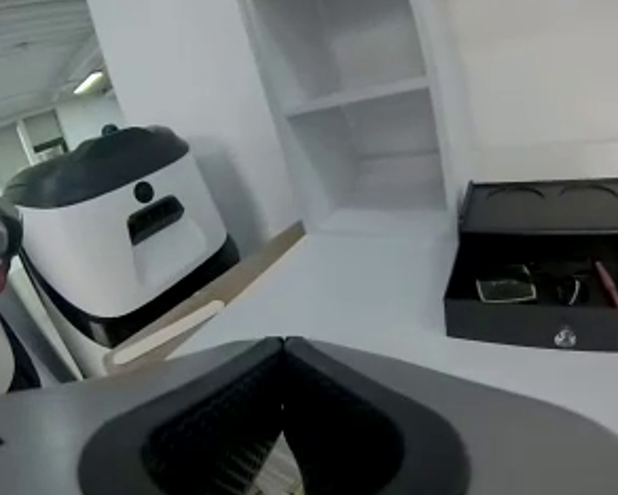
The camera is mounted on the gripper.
Determine whether the machine at (x=117, y=216) is positioned at a distance of less than 90 centimeters from the camera. True or false? It may not be in the frame, in which case answer "absent". -> True.
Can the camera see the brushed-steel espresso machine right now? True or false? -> False.
Does the spot at (x=13, y=214) appear closer to the camera than the spot at (x=557, y=400) in this picture? True or false? -> True.
Depth of the box at (x=568, y=276) from the viewer? Answer in a sentence. It may not be in the frame, in which case answer "absent". -> In camera coordinates, the box at (x=568, y=276) has a depth of 34.3 centimeters.
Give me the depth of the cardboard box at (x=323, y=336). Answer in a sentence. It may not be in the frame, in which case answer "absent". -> absent
